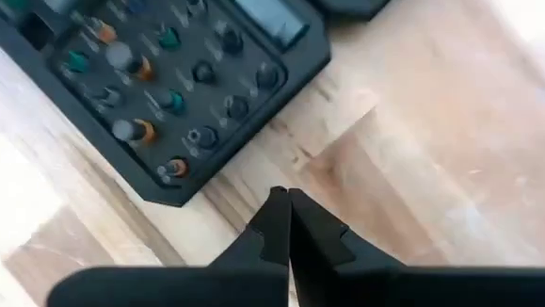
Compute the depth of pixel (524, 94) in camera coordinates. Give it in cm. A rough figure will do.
12 cm.
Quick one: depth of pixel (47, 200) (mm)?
139 mm.
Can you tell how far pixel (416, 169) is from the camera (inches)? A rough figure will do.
5 in.
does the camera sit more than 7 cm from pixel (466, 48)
Yes.
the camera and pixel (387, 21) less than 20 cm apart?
Yes.
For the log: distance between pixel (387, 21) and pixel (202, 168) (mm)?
91 mm.
